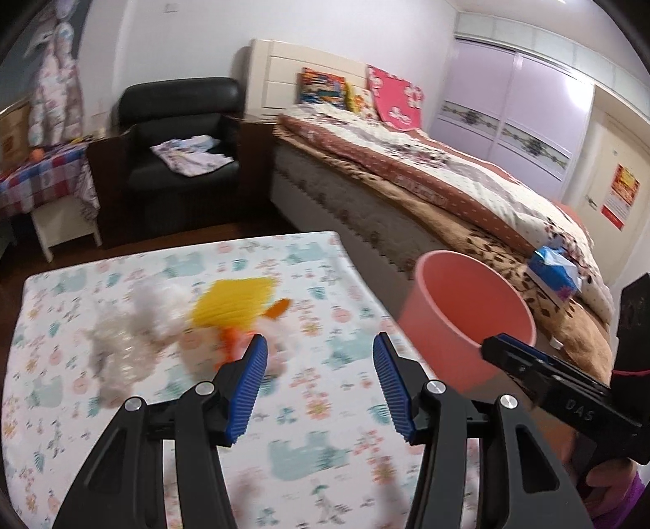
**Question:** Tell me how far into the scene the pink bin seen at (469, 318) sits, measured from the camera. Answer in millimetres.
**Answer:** 429 millimeters

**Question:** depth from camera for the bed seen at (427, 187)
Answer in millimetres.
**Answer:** 661 millimeters

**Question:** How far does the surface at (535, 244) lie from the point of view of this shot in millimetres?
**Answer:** 489 millimeters

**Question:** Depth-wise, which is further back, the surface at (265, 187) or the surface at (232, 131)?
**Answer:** the surface at (265, 187)

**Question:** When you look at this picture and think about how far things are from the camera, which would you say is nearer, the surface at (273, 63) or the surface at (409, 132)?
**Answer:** the surface at (273, 63)

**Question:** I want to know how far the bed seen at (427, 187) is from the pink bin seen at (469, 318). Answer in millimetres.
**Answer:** 394 millimeters

